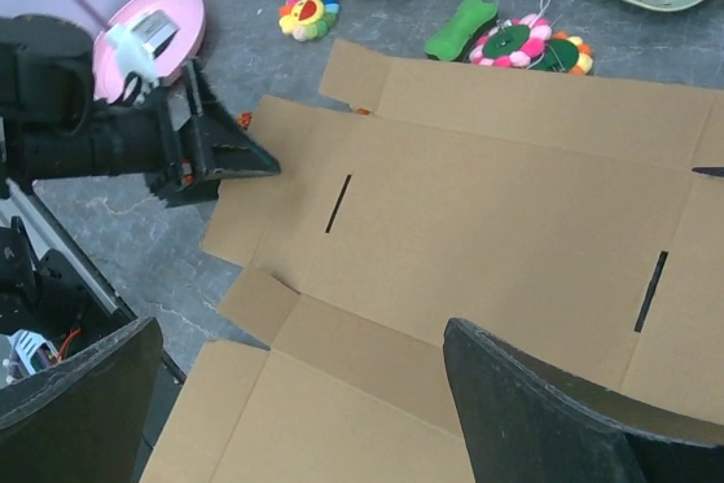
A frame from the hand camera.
Along the gripper's pointing direction, how far is the fingertip plane from the green highlighter? Roughly is fine.

Roughly 41 centimeters ahead of the tips.

Is the separation between the box at (x=526, y=203) and the tool tip below 20 centimeters?

No.

What's the horizontal offset of the green highlighter from the tool tip in this view? Roughly is fine.

Estimate: 16 centimeters right.

